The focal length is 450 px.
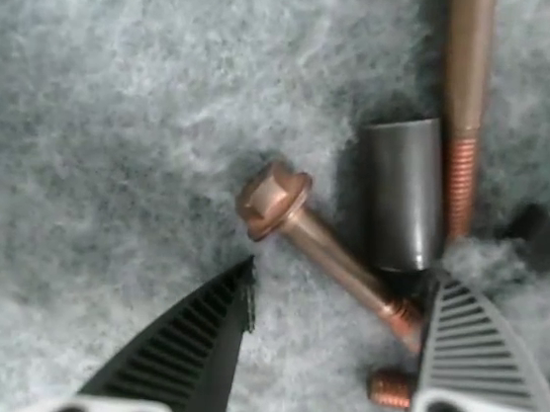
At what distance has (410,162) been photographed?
0.097 metres

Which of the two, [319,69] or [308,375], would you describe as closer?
[319,69]

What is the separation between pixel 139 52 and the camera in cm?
10.1

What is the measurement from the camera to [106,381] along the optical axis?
0.275ft

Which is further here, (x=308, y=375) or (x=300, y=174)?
(x=308, y=375)

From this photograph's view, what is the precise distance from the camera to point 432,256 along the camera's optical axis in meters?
0.103

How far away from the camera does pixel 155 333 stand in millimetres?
96

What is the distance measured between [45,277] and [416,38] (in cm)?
10.7

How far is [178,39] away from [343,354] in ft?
0.297

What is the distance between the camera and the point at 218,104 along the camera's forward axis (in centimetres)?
10.4

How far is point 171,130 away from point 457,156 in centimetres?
6.7

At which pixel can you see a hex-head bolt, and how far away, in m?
[287, 209], 0.100 m

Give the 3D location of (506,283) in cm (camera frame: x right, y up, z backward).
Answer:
(5.0, -1.6, -9.6)

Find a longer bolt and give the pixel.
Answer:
(467, 81)

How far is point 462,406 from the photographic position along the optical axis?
7.2cm

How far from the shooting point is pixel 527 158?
0.110m

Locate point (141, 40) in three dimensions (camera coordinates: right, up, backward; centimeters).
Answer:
(-3.0, 3.7, -10.0)

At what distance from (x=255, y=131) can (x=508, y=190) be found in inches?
2.53
